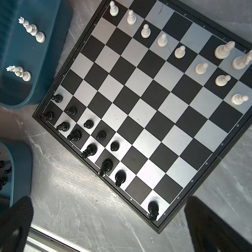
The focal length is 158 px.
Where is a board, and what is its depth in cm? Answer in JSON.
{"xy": [144, 100], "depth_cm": 27.7}
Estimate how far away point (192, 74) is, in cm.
25.9
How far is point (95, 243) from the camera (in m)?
0.320
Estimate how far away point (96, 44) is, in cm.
29.7
